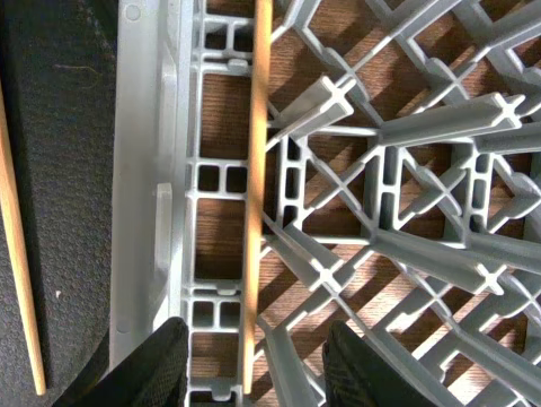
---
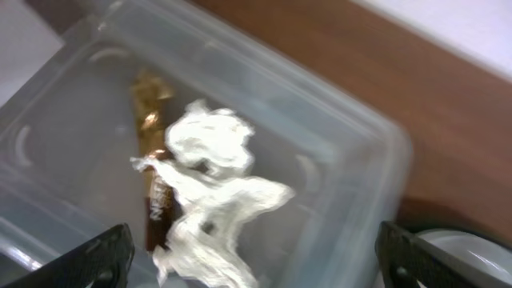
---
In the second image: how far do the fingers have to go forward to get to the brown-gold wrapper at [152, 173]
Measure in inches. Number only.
4.6
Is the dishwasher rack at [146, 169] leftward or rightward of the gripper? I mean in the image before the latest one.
left
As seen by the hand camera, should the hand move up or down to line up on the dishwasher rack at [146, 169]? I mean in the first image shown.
up
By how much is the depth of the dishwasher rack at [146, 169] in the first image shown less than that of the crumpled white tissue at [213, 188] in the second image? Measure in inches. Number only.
5.1
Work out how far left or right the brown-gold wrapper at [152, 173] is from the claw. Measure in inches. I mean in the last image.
left by 3.5
